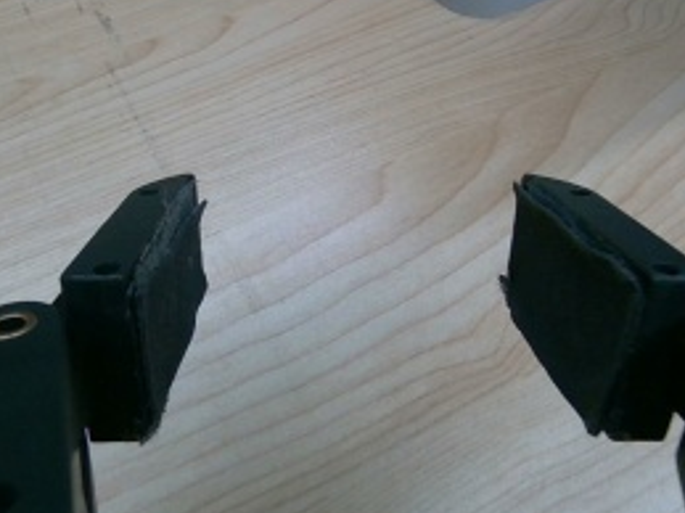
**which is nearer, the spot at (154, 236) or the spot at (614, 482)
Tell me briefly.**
The nearer one is the spot at (154, 236).

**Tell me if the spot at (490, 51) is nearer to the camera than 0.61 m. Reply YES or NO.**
YES

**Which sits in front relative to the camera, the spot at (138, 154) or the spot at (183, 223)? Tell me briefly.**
The nearer one is the spot at (183, 223).

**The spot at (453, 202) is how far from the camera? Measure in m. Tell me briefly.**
The depth is 0.203 m.

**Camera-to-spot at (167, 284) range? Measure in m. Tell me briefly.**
Estimated at 0.087 m.

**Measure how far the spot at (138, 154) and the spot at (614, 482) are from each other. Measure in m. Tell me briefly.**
They're about 0.181 m apart.

